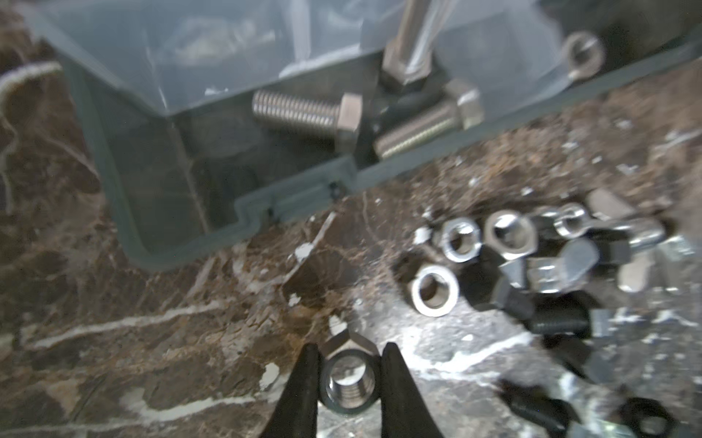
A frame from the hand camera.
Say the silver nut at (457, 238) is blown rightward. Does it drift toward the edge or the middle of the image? The edge
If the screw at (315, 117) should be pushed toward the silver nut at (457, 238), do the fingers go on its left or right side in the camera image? Left
